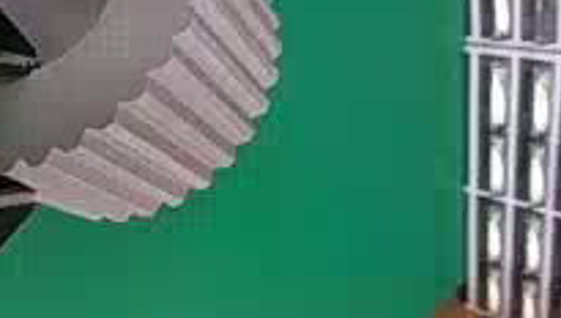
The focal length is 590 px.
nearer the camera, the point at (441, 42) or the point at (165, 313): The point at (165, 313)
viewer distance to the point at (294, 31): 43 cm
d(the point at (559, 163), the point at (395, 220)): 17 cm
